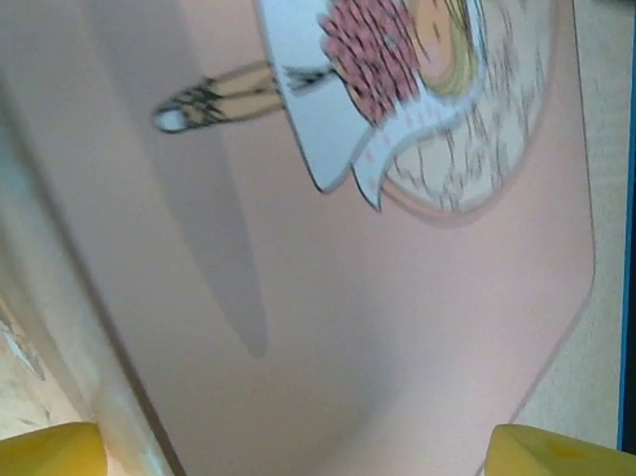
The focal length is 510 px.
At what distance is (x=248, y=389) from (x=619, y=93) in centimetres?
55.3

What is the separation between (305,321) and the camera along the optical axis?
94 mm

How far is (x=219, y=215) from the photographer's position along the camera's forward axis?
0.080 metres

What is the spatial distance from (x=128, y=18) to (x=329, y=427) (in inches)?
3.16

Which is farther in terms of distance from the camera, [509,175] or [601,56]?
[601,56]

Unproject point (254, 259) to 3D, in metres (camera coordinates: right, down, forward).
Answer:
(-0.011, 0.004, 0.085)

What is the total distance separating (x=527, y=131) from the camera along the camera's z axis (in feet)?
0.497

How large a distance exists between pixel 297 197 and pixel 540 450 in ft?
0.187

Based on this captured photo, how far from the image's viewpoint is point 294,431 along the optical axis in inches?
3.66

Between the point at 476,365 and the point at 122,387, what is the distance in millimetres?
104

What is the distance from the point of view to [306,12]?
8.9 cm

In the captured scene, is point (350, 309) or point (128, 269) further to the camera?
point (350, 309)

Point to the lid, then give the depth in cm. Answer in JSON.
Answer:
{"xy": [391, 342], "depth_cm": 11.4}

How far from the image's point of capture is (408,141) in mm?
113

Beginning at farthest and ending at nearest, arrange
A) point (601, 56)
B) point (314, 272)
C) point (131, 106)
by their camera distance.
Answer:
point (601, 56)
point (314, 272)
point (131, 106)

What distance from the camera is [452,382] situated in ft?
0.441

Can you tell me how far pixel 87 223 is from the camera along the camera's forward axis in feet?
0.210

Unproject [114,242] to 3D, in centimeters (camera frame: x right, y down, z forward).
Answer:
(-2.8, 0.1, 6.7)
